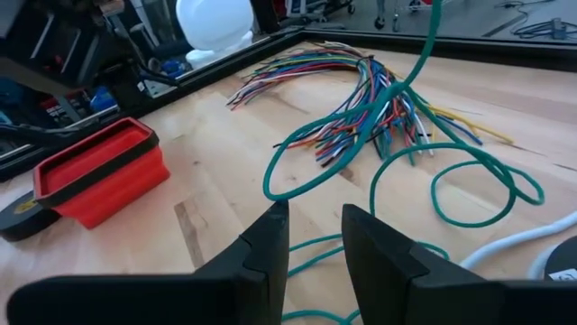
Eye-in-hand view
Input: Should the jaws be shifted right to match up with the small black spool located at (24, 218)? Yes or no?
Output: No.
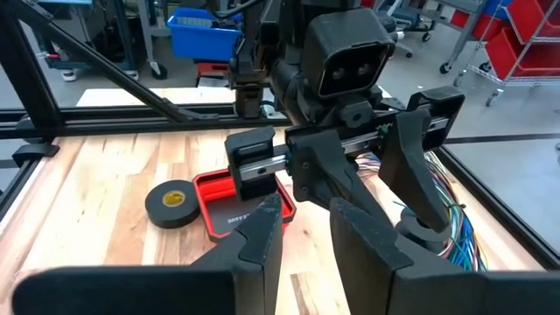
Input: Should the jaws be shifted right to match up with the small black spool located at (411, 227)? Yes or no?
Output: Yes.
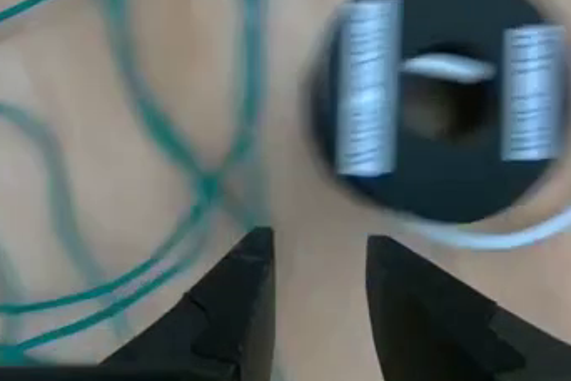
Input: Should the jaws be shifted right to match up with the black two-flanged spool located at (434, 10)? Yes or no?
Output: Yes.
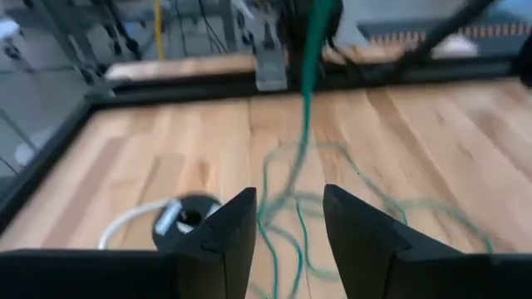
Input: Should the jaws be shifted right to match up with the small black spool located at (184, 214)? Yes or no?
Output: No.
